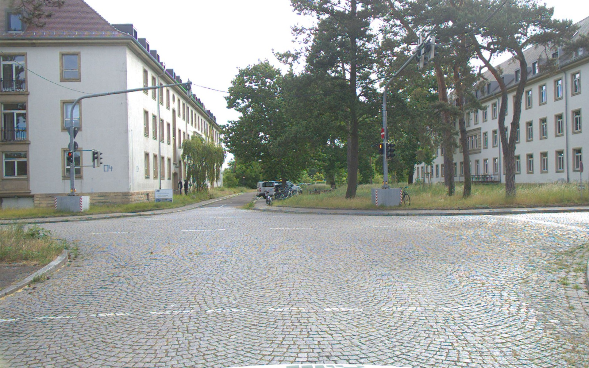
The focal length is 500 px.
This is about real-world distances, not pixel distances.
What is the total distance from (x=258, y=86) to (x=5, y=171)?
2180cm

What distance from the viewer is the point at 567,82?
48986mm

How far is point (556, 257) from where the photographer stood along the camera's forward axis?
10208mm

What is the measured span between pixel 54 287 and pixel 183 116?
180 ft

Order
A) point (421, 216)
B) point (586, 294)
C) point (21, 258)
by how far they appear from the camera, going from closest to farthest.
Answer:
point (586, 294) → point (21, 258) → point (421, 216)

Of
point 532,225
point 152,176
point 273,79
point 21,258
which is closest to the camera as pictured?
point 21,258

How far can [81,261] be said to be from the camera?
1075 cm

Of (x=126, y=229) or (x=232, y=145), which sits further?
(x=232, y=145)

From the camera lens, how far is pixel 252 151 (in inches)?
1811

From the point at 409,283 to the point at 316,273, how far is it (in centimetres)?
167

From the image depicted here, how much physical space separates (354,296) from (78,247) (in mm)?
8706

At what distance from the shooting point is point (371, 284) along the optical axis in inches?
295

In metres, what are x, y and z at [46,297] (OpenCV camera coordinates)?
(-3.69, 1.62, 7.22)

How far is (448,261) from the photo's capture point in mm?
9583

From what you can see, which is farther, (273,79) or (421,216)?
(273,79)

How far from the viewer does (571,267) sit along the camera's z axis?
910cm

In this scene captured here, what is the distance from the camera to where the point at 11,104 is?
37.1m

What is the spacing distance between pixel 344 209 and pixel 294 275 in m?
19.2

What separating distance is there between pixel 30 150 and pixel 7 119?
3530mm

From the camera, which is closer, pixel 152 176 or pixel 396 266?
pixel 396 266

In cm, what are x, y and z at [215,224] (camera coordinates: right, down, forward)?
(-327, 160, 1934)

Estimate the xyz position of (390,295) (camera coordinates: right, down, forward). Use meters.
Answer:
(1.24, 1.49, 6.75)

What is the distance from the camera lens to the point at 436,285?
737 centimetres
